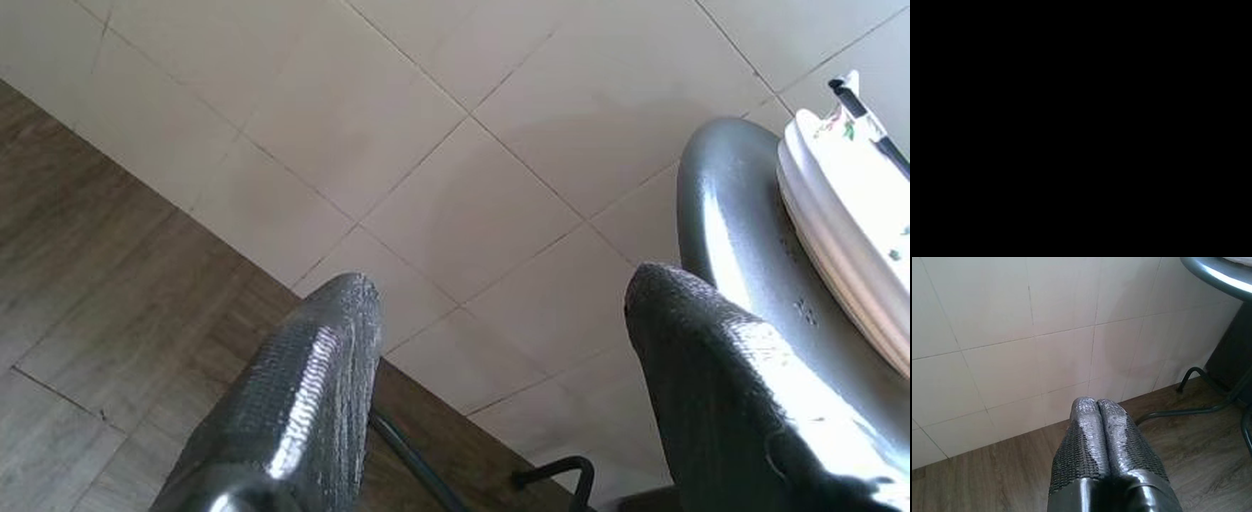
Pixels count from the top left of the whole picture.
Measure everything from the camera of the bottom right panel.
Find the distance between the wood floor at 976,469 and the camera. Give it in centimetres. 76.8 centimetres
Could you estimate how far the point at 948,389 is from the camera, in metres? 0.599 metres
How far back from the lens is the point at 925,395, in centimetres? 58.0 centimetres
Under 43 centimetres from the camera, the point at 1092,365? No
